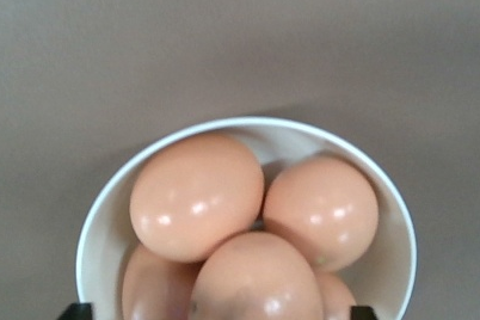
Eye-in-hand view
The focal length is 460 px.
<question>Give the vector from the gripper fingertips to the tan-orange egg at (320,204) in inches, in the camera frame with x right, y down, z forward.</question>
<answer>(1.3, -1.6, -0.2)</answer>
